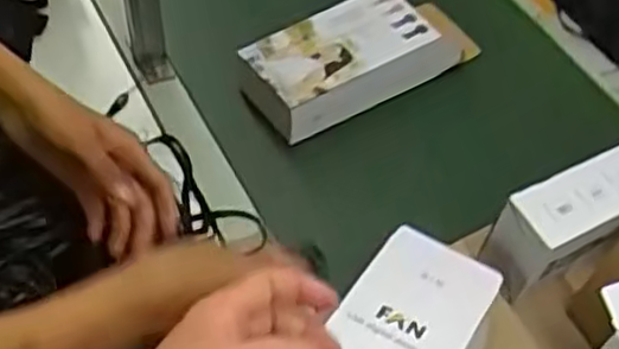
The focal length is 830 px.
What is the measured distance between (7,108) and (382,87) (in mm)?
389

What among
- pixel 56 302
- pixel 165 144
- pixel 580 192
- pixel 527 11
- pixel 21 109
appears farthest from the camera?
pixel 527 11

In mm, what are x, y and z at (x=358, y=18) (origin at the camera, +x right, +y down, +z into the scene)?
(52, -165, 875)

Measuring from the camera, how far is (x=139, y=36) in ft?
2.925

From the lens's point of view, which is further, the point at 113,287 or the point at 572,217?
the point at 572,217

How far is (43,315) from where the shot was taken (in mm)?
467

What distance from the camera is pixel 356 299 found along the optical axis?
2.062 ft

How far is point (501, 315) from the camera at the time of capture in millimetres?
670

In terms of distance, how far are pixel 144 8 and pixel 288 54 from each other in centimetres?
16.1

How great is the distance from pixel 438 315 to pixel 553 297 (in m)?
0.125

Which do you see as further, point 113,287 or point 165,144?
point 165,144

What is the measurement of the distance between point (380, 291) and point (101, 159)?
23.0 centimetres

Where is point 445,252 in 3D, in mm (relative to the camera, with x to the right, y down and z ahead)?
(109, 62, 663)

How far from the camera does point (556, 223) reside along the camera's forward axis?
62.6 centimetres

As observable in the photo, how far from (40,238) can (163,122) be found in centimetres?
27.5

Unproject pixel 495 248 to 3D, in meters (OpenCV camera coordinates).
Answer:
(0.150, 0.060, 0.664)

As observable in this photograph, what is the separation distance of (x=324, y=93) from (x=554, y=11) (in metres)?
0.334

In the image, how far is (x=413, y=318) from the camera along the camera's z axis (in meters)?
0.613

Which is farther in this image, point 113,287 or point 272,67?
point 272,67

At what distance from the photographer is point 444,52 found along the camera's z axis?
0.873m

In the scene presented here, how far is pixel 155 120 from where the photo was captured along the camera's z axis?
2.807ft

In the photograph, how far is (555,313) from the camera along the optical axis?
2.236ft

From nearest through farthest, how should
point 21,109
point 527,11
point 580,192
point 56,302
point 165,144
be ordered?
point 56,302 → point 21,109 → point 580,192 → point 165,144 → point 527,11
